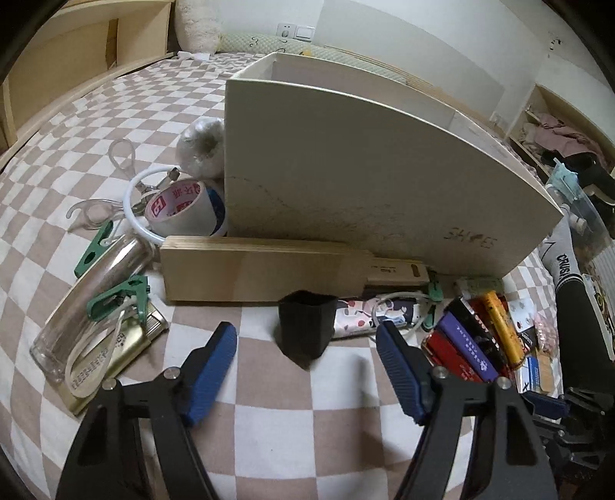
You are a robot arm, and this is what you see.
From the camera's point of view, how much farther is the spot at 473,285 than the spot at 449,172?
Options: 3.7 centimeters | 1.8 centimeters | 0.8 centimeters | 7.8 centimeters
7.8 centimeters
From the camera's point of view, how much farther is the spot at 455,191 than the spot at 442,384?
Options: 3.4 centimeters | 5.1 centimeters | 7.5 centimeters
5.1 centimeters
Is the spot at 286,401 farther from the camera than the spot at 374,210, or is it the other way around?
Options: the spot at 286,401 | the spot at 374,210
the spot at 374,210
